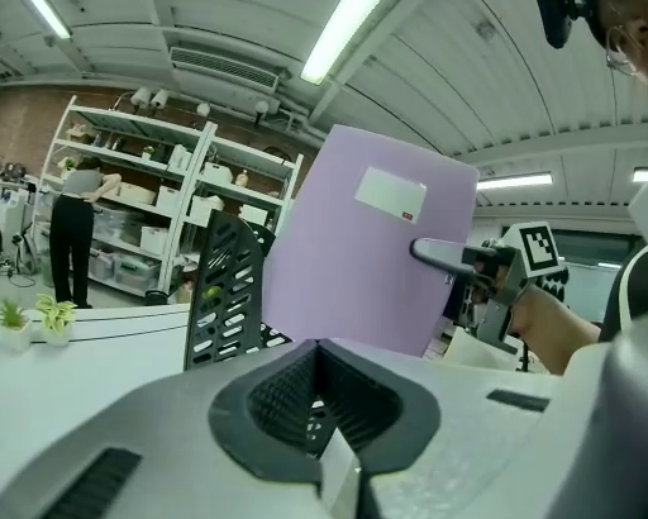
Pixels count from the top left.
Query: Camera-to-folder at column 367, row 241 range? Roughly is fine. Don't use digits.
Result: twenty-five centimetres
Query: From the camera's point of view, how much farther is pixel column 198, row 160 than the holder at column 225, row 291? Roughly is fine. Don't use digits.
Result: one hundred twenty-eight centimetres
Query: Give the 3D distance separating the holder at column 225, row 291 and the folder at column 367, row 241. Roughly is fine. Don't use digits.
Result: twenty-one centimetres
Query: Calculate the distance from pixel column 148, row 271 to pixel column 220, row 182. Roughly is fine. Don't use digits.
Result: one hundred seventeen centimetres
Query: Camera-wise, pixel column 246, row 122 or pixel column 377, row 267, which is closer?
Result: pixel column 377, row 267
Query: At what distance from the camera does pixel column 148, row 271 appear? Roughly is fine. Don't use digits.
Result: one hundred fifty centimetres
